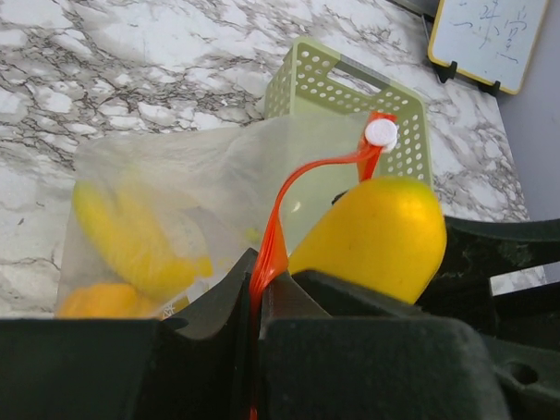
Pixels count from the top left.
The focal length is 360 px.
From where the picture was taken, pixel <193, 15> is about 44.0 cm away.
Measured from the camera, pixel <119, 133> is 35.4 cm away.
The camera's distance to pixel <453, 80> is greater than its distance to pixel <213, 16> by 25.9 cm.
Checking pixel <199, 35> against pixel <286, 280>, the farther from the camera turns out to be pixel <199, 35>.
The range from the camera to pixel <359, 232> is 13.8 cm.
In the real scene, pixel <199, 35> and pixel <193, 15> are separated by 2.9 cm, point to point.
